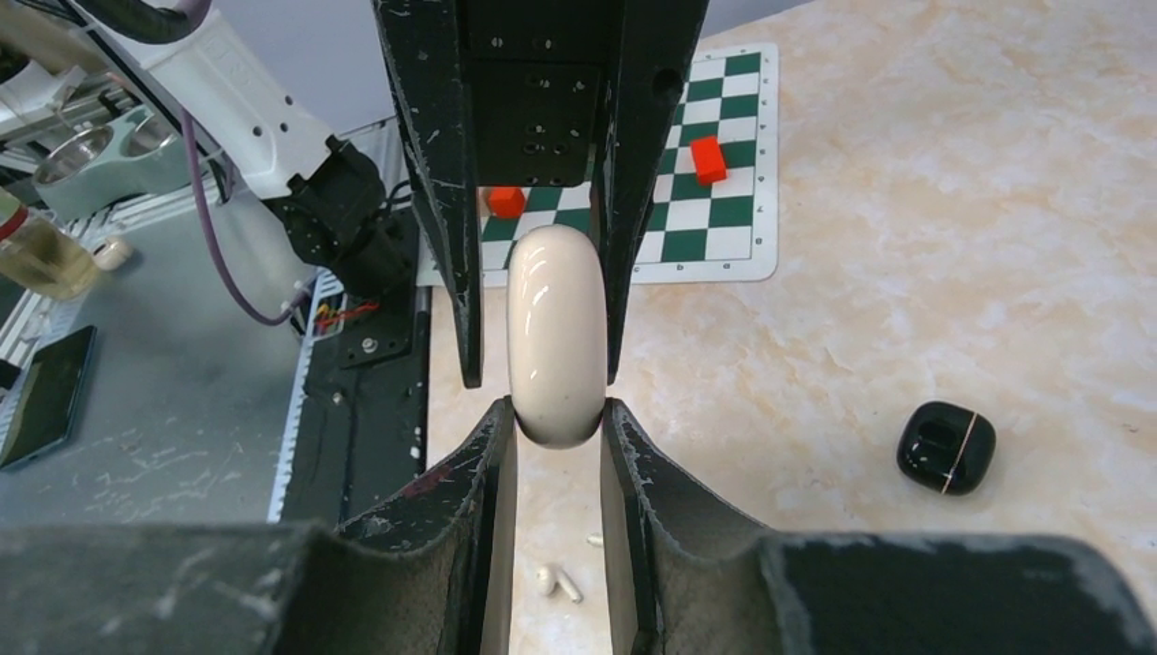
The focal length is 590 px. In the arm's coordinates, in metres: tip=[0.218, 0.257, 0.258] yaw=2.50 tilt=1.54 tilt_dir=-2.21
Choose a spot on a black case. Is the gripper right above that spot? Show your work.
Black case: at (946, 445)
Going straight down, the gripper lands at: (563, 412)
Error right in the image ≈ 0.166 m
Error up in the image ≈ 0.077 m (measured in the arm's xy plane; from this camera angle, the point appears below the landing spot)
Image right, in the arm's axes = (cos(yaw), sin(yaw)) = (cos(2.50), sin(2.50)) = (-0.801, 0.598)
Image up, in the arm's axes = (-sin(yaw), cos(yaw)) = (-0.598, -0.801)
Move = error right × image right + error up × image up = 0.166 × (-0.801, 0.598) + 0.077 × (-0.598, -0.801) = (-0.179, 0.038) m
Goal = tip + move = (0.218, 0.257) + (-0.179, 0.038) = (0.039, 0.295) m
Distance to move = √((-0.179)² + 0.038²) = 0.183 m
Lined up (within 0.02 m)? 0.183 ≥ 0.02, so no
